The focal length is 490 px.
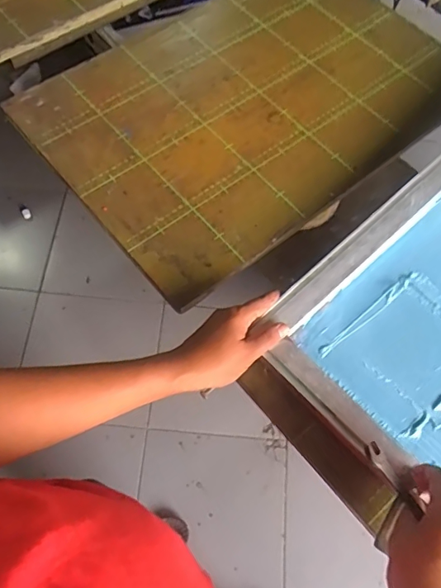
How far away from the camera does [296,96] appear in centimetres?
70.4

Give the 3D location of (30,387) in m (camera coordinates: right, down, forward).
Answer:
(-0.151, 0.075, 0.382)

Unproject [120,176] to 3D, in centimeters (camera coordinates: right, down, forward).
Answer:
(-12.8, -15.0, 62.5)

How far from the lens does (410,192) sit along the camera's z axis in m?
0.58

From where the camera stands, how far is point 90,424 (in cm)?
42.2

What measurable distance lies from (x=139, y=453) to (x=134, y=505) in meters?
1.01

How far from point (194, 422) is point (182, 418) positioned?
38 mm

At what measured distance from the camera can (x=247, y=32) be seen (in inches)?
30.10

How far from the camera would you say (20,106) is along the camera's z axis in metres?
0.66

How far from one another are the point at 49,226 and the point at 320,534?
1.27m

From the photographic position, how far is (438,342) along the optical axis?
531 mm

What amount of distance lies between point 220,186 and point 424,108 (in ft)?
1.03

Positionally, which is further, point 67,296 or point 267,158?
point 67,296

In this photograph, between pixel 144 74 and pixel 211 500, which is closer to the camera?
pixel 144 74

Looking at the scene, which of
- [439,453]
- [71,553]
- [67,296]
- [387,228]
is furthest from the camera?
[67,296]

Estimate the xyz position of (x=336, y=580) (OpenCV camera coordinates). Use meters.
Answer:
(0.292, 0.722, 1.206)

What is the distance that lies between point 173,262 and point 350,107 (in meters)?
0.35

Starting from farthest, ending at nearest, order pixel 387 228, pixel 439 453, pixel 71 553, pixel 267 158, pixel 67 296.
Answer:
pixel 67 296
pixel 267 158
pixel 387 228
pixel 439 453
pixel 71 553

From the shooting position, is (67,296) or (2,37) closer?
(2,37)

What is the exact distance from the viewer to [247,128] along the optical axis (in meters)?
0.67

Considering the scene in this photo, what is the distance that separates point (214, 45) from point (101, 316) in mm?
990

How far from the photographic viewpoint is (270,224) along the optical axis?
60.3cm

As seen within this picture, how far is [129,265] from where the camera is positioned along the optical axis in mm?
1557
